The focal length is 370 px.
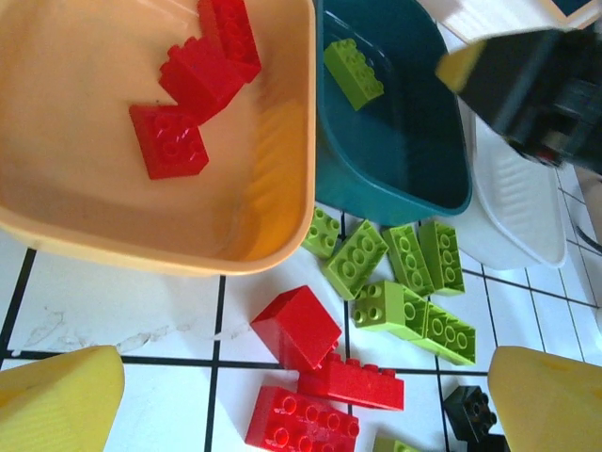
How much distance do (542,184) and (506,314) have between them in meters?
0.166

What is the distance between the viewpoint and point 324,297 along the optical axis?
27.1cm

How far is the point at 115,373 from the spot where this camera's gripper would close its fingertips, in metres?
0.047

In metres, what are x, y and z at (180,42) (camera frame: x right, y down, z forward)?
(-0.085, -0.133, 0.265)

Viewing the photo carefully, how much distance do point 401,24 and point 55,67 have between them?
12.86 inches

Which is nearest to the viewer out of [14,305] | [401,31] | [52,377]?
[52,377]

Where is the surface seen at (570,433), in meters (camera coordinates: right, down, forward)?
(0.050, 0.038, 0.068)

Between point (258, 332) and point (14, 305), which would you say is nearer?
point (14, 305)

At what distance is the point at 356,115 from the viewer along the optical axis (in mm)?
359

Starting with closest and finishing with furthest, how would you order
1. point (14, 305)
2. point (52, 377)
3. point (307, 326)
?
point (52, 377) < point (14, 305) < point (307, 326)

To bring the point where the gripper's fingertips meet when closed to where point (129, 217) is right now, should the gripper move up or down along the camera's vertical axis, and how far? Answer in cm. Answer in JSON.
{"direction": "up", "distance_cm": 4.0}

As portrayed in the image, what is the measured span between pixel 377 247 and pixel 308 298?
10.7cm

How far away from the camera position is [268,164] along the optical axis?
24.9cm

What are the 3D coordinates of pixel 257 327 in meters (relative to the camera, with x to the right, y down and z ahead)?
(-0.026, 0.060, 0.227)

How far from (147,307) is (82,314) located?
31 millimetres

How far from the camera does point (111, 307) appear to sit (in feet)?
0.627

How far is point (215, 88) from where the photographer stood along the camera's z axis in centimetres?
23.2

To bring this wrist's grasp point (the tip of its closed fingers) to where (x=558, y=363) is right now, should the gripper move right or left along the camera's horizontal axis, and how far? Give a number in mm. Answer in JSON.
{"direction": "right", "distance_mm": 54}

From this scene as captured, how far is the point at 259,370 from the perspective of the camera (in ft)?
0.740

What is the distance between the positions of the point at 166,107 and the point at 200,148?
0.033 m

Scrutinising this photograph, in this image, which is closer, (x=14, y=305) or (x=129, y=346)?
(x=14, y=305)

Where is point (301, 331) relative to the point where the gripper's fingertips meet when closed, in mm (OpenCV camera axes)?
(0, 26, 121)

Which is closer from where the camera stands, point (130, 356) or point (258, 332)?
point (130, 356)

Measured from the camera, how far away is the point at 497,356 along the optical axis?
0.300ft

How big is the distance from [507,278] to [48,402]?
465 millimetres

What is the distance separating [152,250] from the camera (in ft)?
0.481

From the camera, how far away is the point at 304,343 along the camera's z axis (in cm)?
21.3
